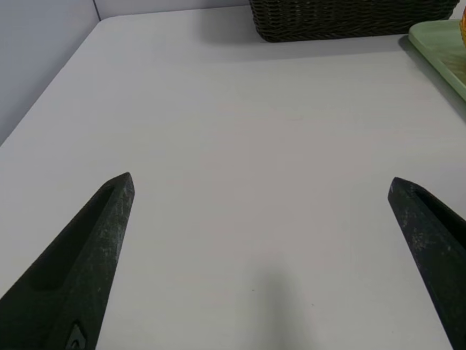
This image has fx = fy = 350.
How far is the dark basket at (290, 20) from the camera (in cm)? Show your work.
Physical size ~ 21.1 cm
Edges: (254, 20), (428, 20)
Size in the image = 428 - 254 = 174 px
Depth = focal length * physical size / size in the image = 350 * 21.1 / 174 = 42.4 cm
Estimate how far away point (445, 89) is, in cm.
32.6
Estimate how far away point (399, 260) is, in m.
0.20
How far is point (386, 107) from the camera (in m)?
0.31
